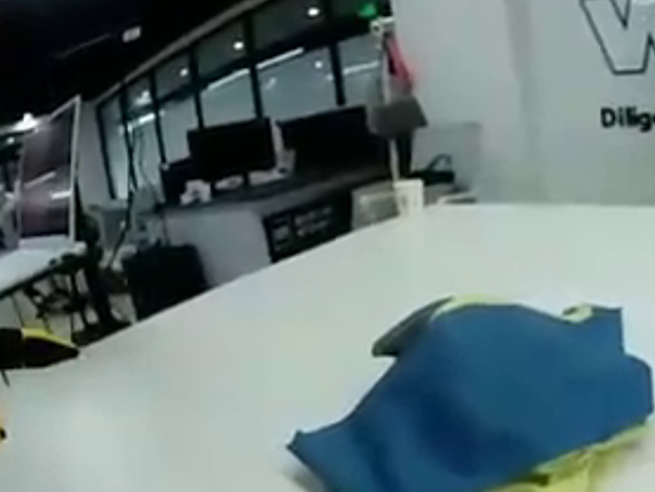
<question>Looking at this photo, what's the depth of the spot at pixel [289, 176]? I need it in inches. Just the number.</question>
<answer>132.1</answer>
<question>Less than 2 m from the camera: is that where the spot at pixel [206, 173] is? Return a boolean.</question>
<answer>False</answer>
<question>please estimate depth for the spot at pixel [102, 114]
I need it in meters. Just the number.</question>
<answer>6.131</answer>
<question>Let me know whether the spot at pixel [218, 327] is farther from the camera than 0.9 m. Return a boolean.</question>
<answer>False</answer>
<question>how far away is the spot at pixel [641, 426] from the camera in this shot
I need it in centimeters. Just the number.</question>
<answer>24.2</answer>
